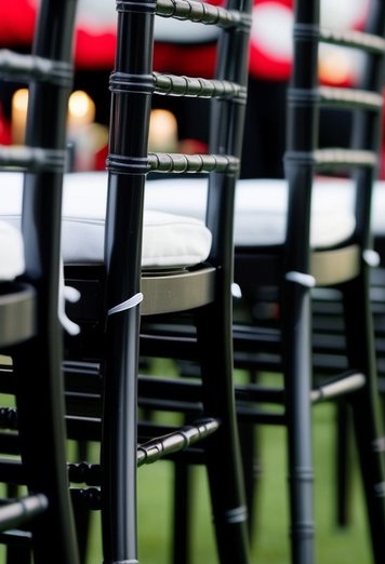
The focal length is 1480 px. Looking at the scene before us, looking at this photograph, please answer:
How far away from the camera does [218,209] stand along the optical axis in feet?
4.34

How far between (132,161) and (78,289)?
13 centimetres

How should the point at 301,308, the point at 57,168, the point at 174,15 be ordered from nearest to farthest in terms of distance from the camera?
1. the point at 57,168
2. the point at 174,15
3. the point at 301,308

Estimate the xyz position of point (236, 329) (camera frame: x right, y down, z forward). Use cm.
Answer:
(5, 5, 172)

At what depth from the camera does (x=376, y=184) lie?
201 centimetres

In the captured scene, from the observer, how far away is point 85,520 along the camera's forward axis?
1.58 meters

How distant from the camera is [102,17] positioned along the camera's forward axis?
457cm

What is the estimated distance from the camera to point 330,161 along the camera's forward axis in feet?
5.11

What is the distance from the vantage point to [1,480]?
110cm

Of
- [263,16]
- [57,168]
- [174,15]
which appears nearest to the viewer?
[57,168]

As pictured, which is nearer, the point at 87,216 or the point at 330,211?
the point at 87,216

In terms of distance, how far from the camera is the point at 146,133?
118 cm

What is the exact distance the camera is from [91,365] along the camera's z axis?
137cm

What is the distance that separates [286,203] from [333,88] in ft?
0.46

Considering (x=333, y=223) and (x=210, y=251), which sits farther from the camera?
(x=333, y=223)

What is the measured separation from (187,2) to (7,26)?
124 inches

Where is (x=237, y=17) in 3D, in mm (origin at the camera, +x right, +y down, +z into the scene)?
(40, -235, 1305)

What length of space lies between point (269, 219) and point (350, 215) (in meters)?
0.17

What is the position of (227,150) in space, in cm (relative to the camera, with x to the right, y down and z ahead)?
(3, -12, 131)

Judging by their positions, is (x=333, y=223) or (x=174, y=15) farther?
(x=333, y=223)

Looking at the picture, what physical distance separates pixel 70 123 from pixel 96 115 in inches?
78.6

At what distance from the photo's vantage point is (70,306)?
1.22 metres

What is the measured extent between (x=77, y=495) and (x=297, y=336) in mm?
423
